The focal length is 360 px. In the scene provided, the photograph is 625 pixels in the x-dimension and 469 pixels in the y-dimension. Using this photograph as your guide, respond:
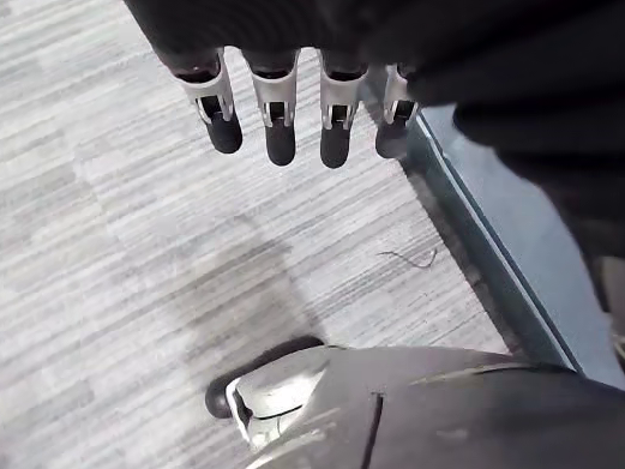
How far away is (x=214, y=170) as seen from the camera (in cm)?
59.1

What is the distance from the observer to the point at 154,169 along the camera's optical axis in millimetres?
584

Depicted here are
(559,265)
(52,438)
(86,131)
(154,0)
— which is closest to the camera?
(154,0)

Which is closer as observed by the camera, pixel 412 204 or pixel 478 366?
pixel 478 366

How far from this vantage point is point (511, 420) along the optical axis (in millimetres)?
88

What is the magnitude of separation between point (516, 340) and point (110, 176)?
68.5 cm

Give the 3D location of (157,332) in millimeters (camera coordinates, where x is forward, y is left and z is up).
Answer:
(534, 227, -145)

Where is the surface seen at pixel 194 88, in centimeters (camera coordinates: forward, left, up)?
(12.5, 4.0, 4.9)

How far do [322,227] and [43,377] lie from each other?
0.451 m

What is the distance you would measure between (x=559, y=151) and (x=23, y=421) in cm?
67.4

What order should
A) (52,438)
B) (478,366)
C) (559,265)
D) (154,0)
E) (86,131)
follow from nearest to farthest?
(154,0)
(478,366)
(559,265)
(52,438)
(86,131)

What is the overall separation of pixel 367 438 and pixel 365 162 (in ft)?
1.773

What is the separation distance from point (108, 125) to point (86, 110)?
0.139ft

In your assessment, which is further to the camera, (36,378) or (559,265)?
(36,378)

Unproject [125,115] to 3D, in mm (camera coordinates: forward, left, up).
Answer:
(600, 302, 191)

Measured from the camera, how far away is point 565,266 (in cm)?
44.5

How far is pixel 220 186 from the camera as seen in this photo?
0.586 meters

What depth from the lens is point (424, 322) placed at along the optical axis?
1.839 feet

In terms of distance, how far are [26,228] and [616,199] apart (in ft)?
2.243

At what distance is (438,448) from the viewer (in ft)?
0.282

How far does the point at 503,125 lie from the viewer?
6.6 centimetres

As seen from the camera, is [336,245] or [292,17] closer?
[292,17]

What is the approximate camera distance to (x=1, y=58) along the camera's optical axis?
1.989ft
